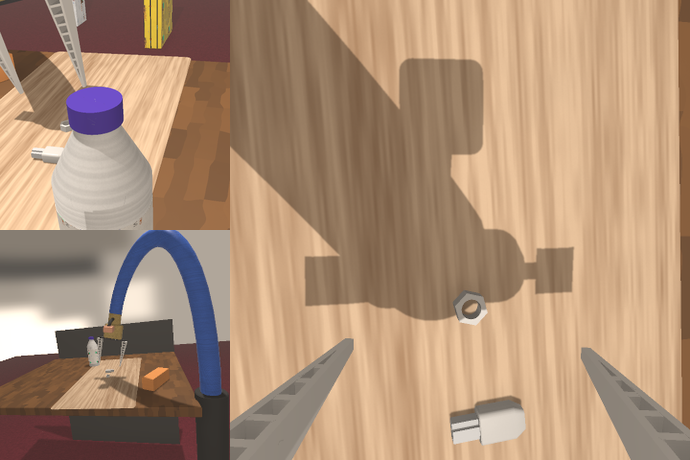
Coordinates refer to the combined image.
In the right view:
The Euclidean distance from the nut @ x=476, y=314 to the spot at pixel x=493, y=330 measures 0.016 meters.
The estimated depth of the spot at pixel x=633, y=142 from the camera is 0.228 meters.
The actual distance between the plug @ x=488, y=423 and the spot at pixel x=633, y=142 is close to 0.180 meters.
The distance between the camera and the nut @ x=476, y=314 comes out to 0.212 meters.
